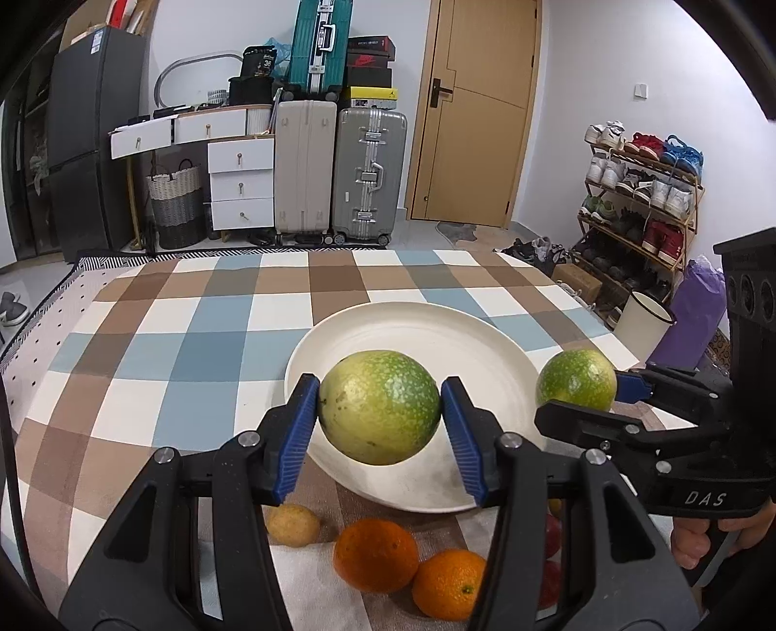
### Judging by the image, how wide do you think the green-yellow fruit at column 378, row 402 is?
I'd put it at 4.7 cm.

### Range to the green-yellow fruit at column 378, row 402?
The green-yellow fruit at column 378, row 402 sits about 10.0 cm away.

### How distant is the green-yellow fruit at column 378, row 402 from the white plate at column 451, row 342?
I'd say 23.3 cm.

